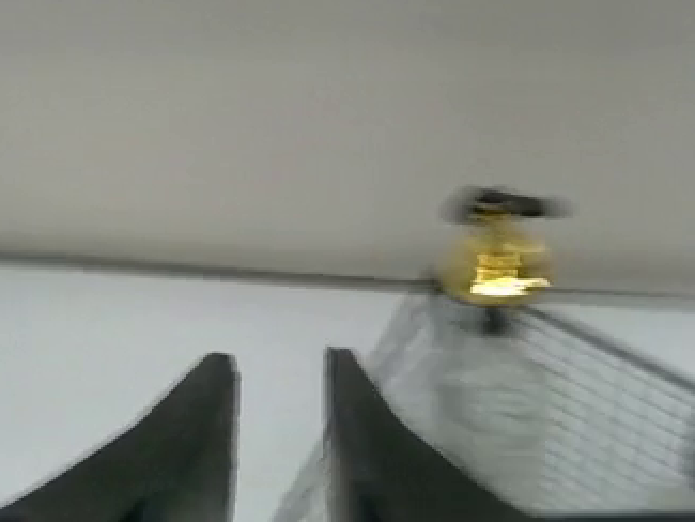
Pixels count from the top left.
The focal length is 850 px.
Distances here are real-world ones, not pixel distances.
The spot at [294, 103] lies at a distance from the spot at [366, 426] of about 59 cm.
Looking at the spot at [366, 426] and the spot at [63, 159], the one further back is the spot at [63, 159].
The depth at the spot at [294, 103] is 67 cm.
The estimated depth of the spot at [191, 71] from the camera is 67 cm.
